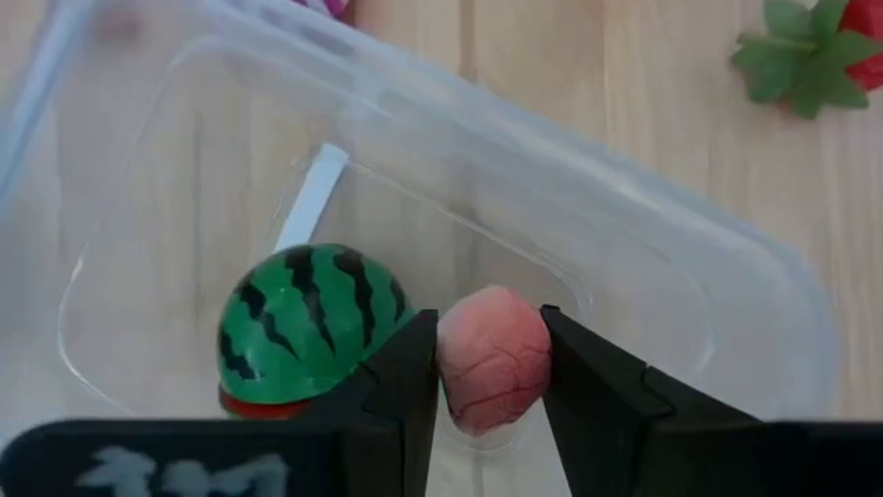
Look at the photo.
- What's the pink ball located at (494, 345)'s width?
- about 2.3 cm
- I need to know which of the stem and the pink ball located at (494, 345) is farther from the camera.
- the stem
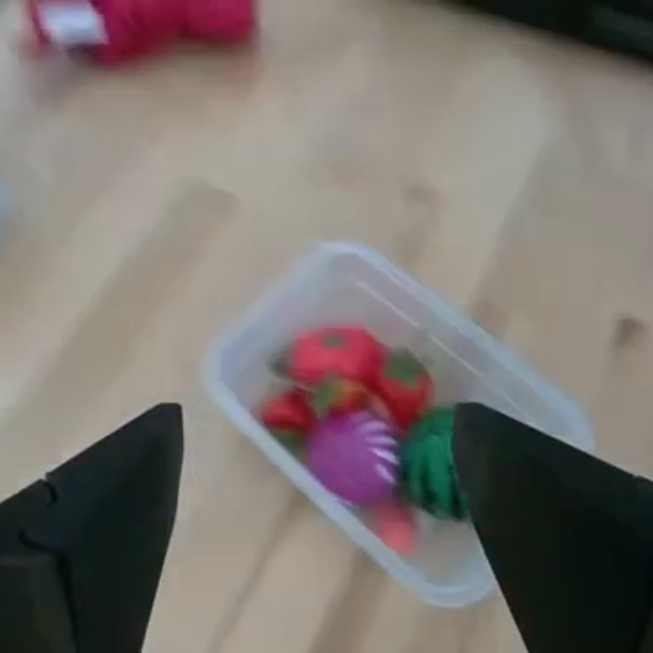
- What's the small red strawberry located at (403, 383)'s width?
- about 3.4 cm
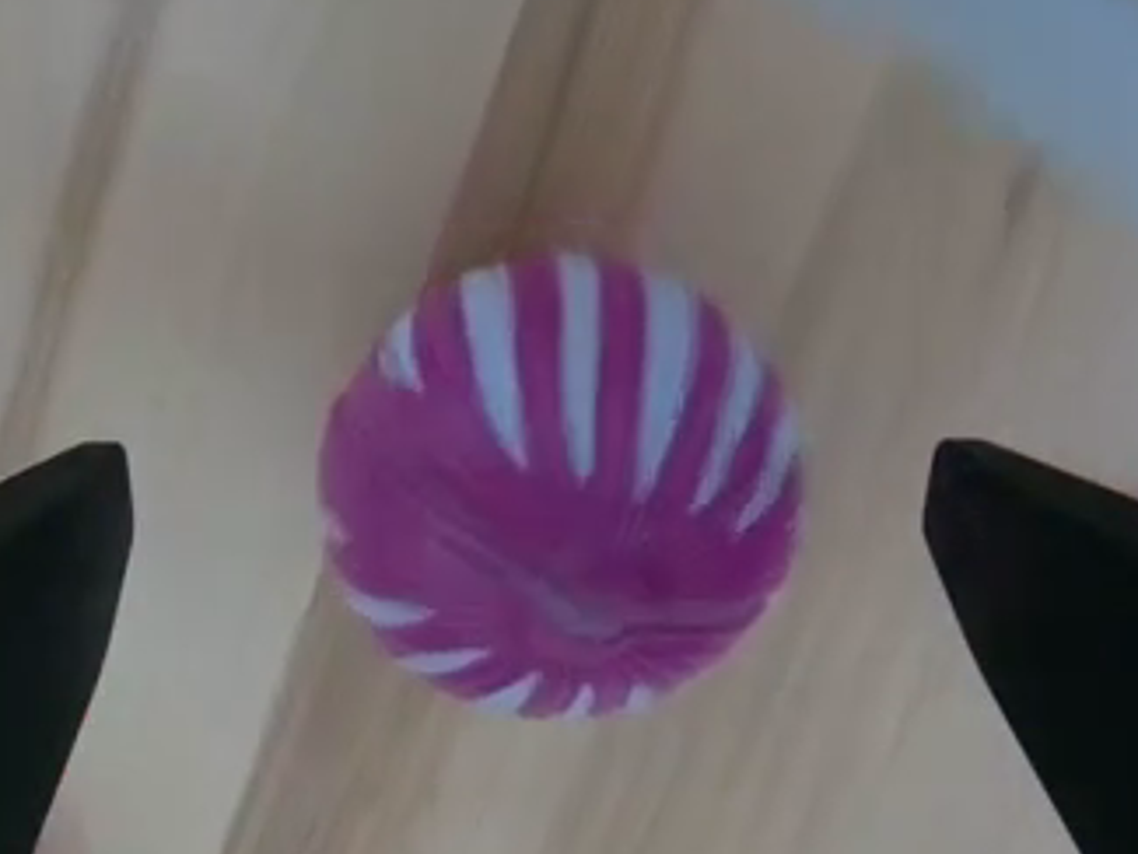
- What's the striped ball's width?
- about 5.5 cm
